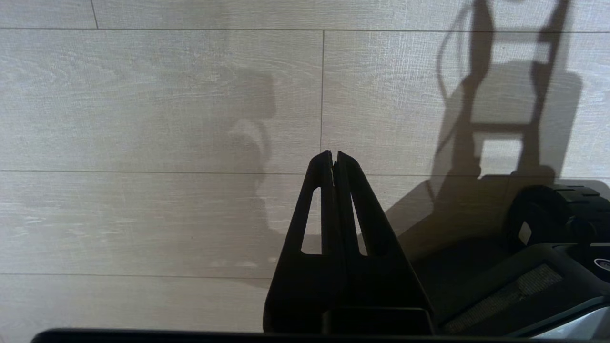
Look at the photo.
Point (110,192) lies at roughly 0.48 m from the camera.
Depth comparison of point (509,72) and point (48,164): the farther is point (48,164).
The depth of point (260,146) is 0.45 m.
Point (102,51) is at a depth of 0.40 m.
In camera coordinates, point (88,233) has a depth of 0.51 m.
From point (501,26) to point (48,164) it is 0.67 m.
The range from the camera to point (501,26) is 0.38 m.
